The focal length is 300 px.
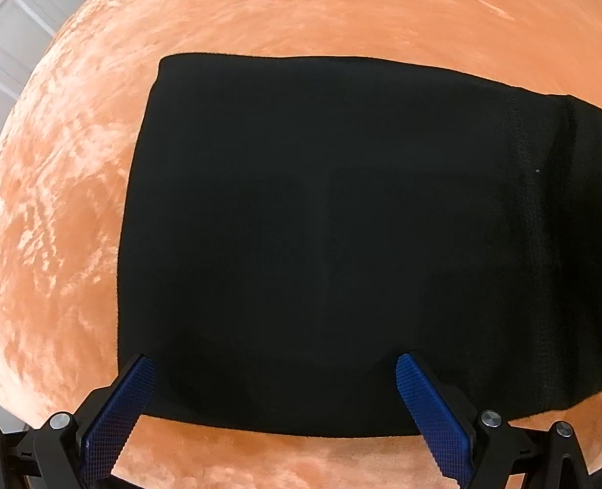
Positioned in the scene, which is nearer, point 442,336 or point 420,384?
point 420,384

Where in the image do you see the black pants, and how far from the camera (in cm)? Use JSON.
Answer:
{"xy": [348, 236], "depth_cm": 14.1}

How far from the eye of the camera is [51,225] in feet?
0.669

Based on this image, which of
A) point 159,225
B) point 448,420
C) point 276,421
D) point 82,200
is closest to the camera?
point 448,420

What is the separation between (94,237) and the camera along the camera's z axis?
0.190m

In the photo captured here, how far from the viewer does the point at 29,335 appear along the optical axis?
0.566 feet

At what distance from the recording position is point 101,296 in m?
0.173

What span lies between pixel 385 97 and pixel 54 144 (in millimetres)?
337

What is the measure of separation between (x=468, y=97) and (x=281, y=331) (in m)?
0.192

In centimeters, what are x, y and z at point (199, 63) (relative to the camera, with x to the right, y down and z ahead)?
(-6.8, -13.0, 17.6)

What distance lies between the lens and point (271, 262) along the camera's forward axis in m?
0.140

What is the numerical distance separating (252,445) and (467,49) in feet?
1.126

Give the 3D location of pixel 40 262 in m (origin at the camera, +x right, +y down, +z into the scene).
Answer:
(-0.230, 0.010, 0.193)

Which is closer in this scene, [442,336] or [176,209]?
[442,336]

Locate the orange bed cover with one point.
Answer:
(274, 2)

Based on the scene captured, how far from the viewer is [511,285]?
13.2cm

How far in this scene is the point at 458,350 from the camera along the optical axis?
0.126 meters

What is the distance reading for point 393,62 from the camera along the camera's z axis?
0.198 meters

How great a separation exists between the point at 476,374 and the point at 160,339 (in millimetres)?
163
